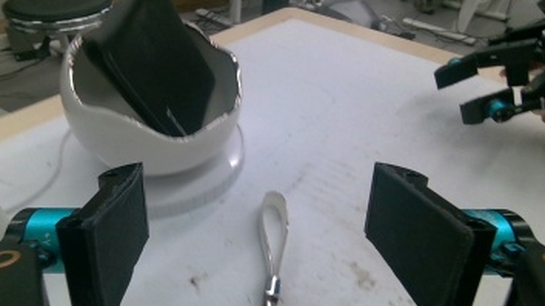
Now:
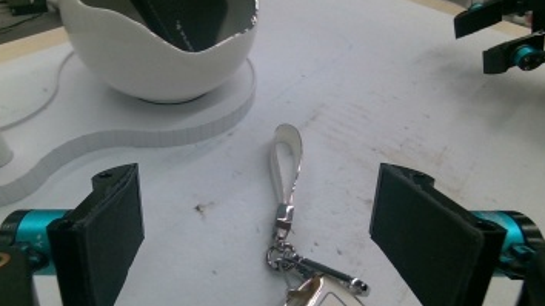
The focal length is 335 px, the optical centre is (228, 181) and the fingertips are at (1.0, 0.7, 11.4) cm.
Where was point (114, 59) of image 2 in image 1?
[111, 147]
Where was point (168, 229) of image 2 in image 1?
[166, 304]
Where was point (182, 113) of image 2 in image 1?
[177, 183]
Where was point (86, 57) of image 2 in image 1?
[84, 140]
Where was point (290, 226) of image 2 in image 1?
[277, 298]
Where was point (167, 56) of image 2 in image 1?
[158, 144]
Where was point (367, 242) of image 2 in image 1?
out of view
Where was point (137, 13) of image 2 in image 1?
[129, 106]
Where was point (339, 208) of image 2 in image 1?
[325, 273]
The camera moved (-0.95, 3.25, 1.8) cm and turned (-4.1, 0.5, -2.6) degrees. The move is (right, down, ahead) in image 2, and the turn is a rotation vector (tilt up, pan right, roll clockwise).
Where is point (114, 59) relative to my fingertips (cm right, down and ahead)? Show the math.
In image 1: (111, 147)
Lens distortion: small
Without the rotation = (111, 147) rotated by (4.1, -0.5, 2.6) degrees = (109, 117)
Disparity in y = 117 - 59 = 58 px
Pixels from centre = 117 - 181 = -64 px
Depth = (focal length * move down - pixels from centre * move ahead) / disparity = (335 * 3.25 - (-64) * 1.8) / 58 = (1088.75 - (-115.2)) / 58 = 1203.95 / 58 = 20.8 cm
Right of the camera = (x - centre x) * depth / focal length = (114 - 228) * 20.8 / 335 = -7.1 cm
Down from the camera = (y - centre y) * depth / focal length = (59 - 181) * 20.8 / 335 = -7.6 cm
From the fingertips = (right, down, depth) - fingertips = (-7.1, -7.6, 20.8) - (1.0, 0.7, 11.4) = (-8.1, -8.3, 9.4) cm
If I closed now, would that point be between the fingertips? no
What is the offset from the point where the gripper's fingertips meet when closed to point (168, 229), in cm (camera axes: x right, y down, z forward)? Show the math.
In image 1: (166, 304)
Lens distortion: small
Without the rotation = (166, 304) rotated by (4.1, -0.5, 2.6) degrees = (160, 275)
Disparity in y = 275 - 229 = 46 px
Pixels from centre = 275 - 181 = 94 px
Depth = (focal length * move down - pixels from centre * move ahead) / disparity = (335 * 3.25 - 94 * 1.8) / 46 = (1088.75 - 169.2) / 46 = 919.55 / 46 = 20.0 cm
Right of the camera = (x - centre x) * depth / focal length = (168 - 228) * 20.0 / 335 = -3.6 cm
Down from the camera = (y - centre y) * depth / focal length = (229 - 181) * 20.0 / 335 = 2.9 cm
From the fingertips = (right, down, depth) - fingertips = (-3.6, 2.9, 20.0) - (1.0, 0.7, 11.4) = (-4.6, 2.2, 8.6) cm
If I closed now, would that point be between the fingertips? no
